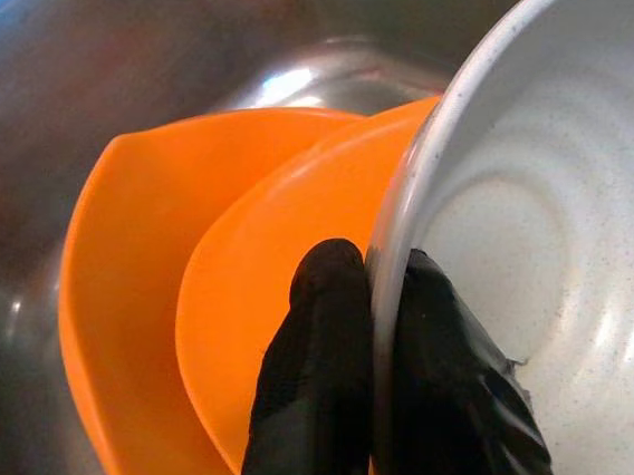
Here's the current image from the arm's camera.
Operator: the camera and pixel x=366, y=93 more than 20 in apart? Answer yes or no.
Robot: No
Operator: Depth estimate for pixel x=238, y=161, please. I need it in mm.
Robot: Approx. 234 mm
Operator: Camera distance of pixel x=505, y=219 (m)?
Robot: Approx. 0.126 m
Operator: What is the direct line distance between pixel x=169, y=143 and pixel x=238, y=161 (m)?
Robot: Approx. 0.035 m
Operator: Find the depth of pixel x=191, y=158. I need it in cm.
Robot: Approx. 22.4 cm
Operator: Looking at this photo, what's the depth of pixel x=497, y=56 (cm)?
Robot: Approx. 6.5 cm
